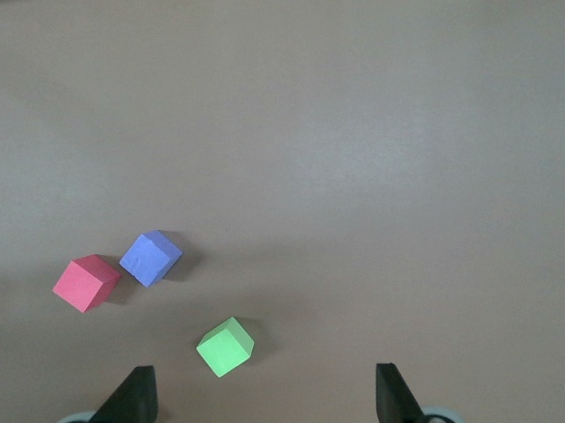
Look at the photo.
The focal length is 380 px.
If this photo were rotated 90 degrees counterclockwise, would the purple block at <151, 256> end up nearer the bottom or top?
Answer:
bottom
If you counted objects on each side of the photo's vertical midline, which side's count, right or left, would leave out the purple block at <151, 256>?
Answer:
right
